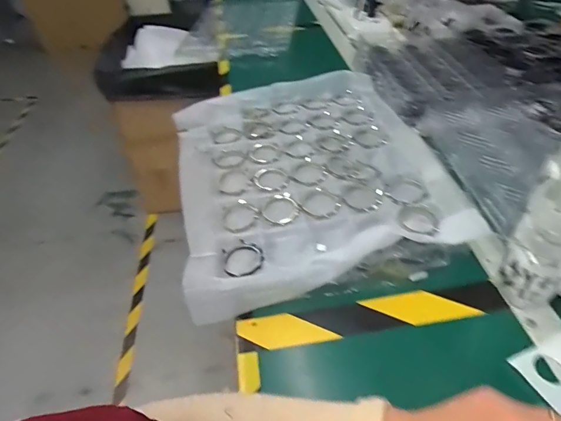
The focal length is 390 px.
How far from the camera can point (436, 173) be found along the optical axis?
55.2 centimetres

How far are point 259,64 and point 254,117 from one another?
47.5cm

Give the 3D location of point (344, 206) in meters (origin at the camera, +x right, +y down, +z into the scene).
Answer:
(0.086, -0.005, 0.527)

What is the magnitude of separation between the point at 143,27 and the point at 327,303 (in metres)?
1.672

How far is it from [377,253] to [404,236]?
0.038 metres

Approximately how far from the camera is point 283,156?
63.5cm

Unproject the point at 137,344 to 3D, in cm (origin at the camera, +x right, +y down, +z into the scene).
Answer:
(-45.3, 42.7, 125.0)

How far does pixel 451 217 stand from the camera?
0.491 meters

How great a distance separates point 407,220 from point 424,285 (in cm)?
8.1

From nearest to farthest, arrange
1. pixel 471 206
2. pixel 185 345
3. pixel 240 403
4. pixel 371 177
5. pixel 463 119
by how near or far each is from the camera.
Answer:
pixel 240 403
pixel 471 206
pixel 371 177
pixel 463 119
pixel 185 345

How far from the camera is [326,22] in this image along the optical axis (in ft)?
3.889

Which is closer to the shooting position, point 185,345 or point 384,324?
point 384,324

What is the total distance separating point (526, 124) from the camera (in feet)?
2.043

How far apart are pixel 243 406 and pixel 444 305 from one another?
0.866 feet

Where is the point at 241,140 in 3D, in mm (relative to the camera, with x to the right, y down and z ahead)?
(-66, -118, 660)

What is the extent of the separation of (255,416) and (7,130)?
2741 mm

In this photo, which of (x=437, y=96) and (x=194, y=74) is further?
(x=194, y=74)

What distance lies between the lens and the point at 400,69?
32.16 inches

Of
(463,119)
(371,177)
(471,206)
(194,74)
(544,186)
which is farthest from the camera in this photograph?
(194,74)

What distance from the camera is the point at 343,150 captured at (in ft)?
2.041

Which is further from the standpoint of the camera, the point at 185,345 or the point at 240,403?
the point at 185,345

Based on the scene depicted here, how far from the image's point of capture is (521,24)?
3.113 ft

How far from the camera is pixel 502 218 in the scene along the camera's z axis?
48.1cm
